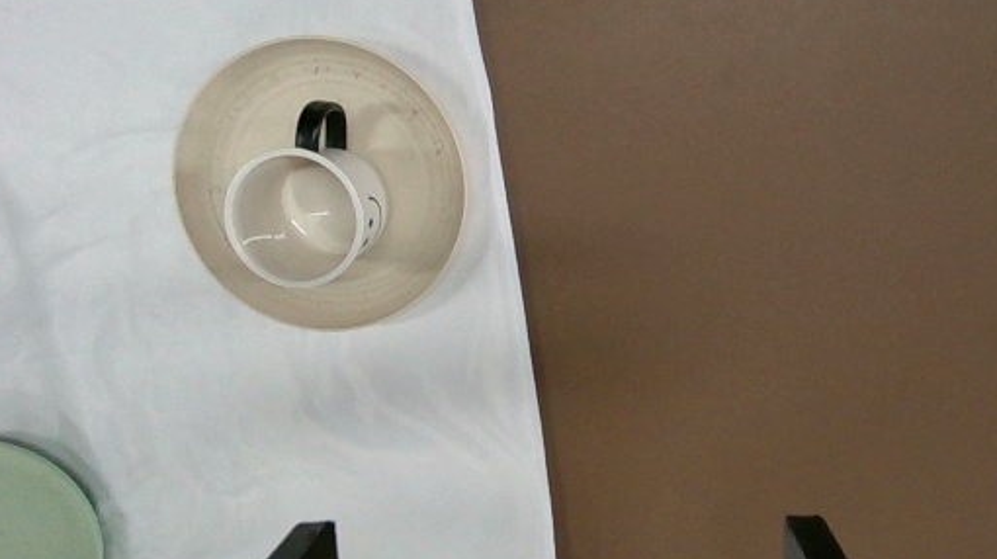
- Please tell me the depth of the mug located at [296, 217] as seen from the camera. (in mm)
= 598
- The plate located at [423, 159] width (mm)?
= 226
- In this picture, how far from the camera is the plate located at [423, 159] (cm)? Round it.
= 59
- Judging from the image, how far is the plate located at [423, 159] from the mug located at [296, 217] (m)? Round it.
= 0.11
